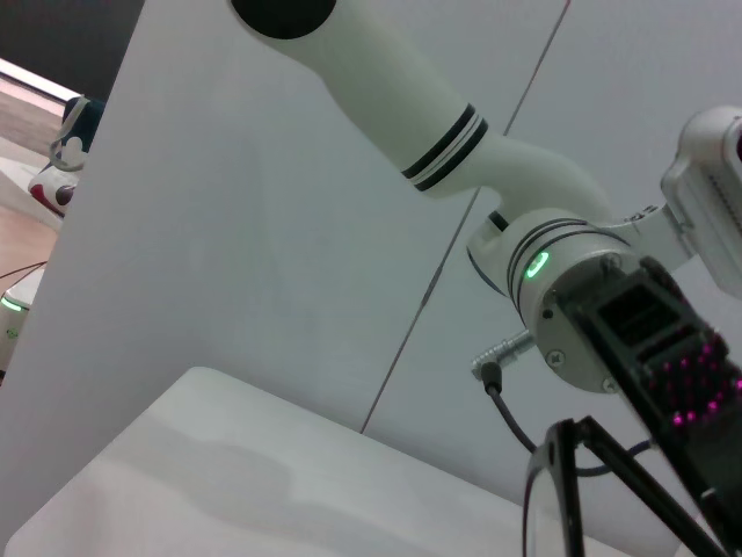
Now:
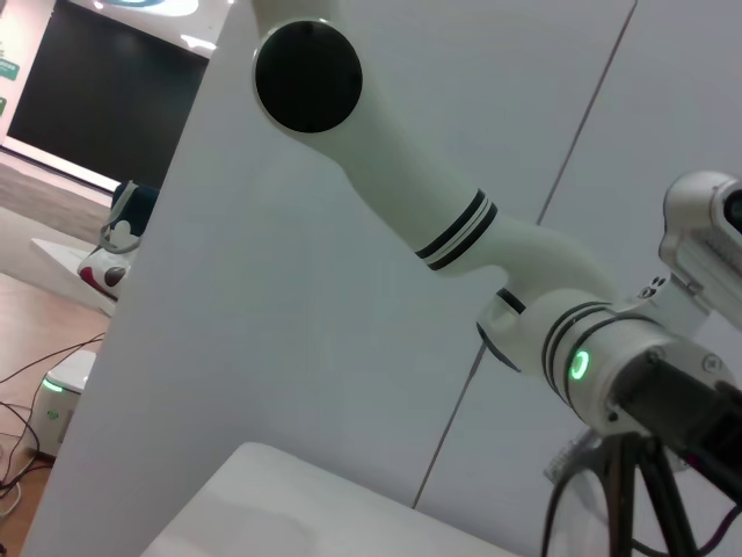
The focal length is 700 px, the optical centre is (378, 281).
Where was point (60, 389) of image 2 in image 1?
[19, 308]
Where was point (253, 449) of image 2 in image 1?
[200, 374]
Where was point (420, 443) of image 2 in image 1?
[370, 371]
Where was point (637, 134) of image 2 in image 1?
[599, 64]
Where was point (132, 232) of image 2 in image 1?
[83, 149]
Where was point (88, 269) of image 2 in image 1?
[39, 187]
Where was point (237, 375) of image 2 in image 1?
[186, 300]
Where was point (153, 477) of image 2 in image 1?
[102, 398]
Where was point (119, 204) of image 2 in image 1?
[71, 119]
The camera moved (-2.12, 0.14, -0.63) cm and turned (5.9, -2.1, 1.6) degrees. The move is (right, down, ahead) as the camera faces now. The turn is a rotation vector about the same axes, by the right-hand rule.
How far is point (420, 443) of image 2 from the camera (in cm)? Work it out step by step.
Match in image 1: (370, 371)
Lens distortion: small
Corrected for the turn = (370, 371) rotated by (-5.9, 2.1, -1.6) degrees = (399, 445)
Parallax in x = 399 - 420 = -21 px
Pixels from centre = 399 - 378 = 21 px
Depth = (focal length × move right - pixels from centre × move ahead) / parallax = (700 × (-2.12) - 21 × (-0.63)) / (-21) = (-1484 - (-13.23)) / (-21) = -1470.77 / (-21) = 70.0 cm
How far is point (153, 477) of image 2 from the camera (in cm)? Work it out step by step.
Match in image 1: (102, 398)
Lens distortion: small
Corrected for the turn = (102, 398) rotated by (-5.9, 2.1, -1.6) degrees = (130, 479)
Parallax in x = 130 - 153 = -23 px
Pixels from centre = 130 - 378 = -248 px
Depth = (focal length × move right - pixels from centre × move ahead) / parallax = (700 × (-2.12) - (-248) × (-0.63)) / (-23) = (-1484 - 156.24) / (-23) = -1640.24 / (-23) = 71.3 cm
